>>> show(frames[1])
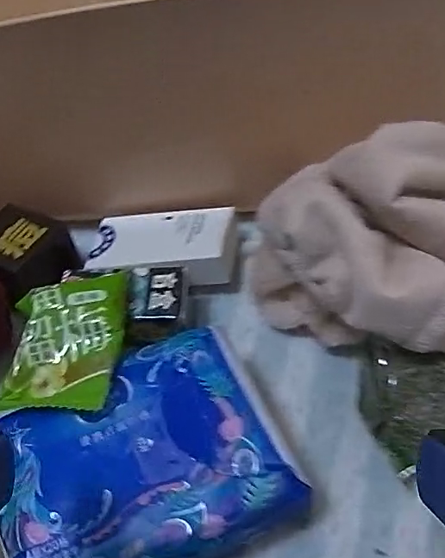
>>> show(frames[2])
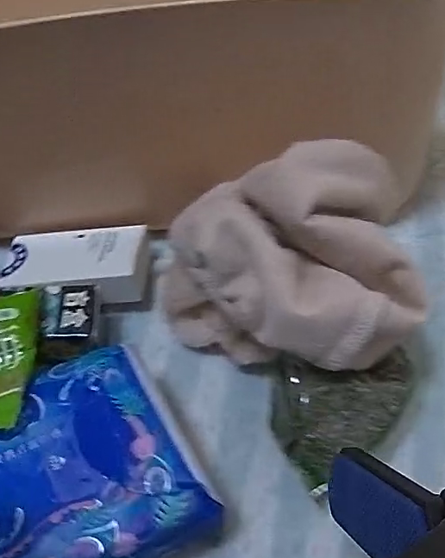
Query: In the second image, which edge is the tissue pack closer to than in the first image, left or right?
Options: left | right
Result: left
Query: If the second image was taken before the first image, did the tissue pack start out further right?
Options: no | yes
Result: no
